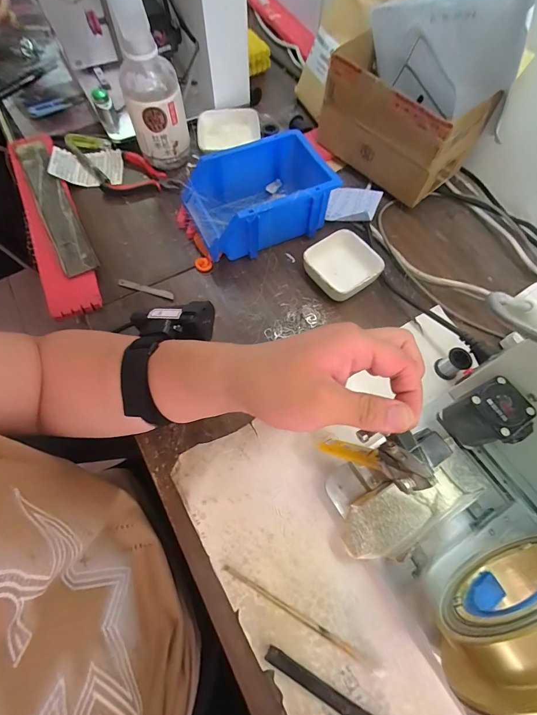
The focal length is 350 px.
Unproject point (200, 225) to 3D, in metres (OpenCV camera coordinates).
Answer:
(-0.088, -0.170, 0.449)

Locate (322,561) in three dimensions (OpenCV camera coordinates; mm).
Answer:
(51, 196, 333)

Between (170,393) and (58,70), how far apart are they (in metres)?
0.808

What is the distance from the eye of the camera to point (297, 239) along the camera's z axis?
0.494 metres

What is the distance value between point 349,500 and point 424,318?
248 mm

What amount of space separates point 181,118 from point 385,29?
298 millimetres

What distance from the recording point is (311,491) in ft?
1.177

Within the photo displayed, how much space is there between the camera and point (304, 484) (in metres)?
0.361

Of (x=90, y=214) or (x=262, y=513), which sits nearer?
(x=262, y=513)

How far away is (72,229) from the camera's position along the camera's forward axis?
1.570 feet

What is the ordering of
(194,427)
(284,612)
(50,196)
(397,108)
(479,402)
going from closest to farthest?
1. (479,402)
2. (284,612)
3. (194,427)
4. (397,108)
5. (50,196)

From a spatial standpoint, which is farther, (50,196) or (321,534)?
(50,196)

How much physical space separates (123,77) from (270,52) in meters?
0.351

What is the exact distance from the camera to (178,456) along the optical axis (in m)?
0.370

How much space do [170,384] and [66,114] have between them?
620mm

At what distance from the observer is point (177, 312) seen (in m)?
0.332

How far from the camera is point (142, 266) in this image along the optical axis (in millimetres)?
480

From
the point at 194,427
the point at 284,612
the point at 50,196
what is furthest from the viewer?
the point at 50,196

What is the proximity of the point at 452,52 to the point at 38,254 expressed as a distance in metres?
0.585

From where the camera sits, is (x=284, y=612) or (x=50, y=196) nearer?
(x=284, y=612)

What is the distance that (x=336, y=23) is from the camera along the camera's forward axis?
0.552 metres

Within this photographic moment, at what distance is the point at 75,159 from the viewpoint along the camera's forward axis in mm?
560

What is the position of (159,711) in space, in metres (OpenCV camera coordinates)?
(-0.098, 0.319, 0.313)
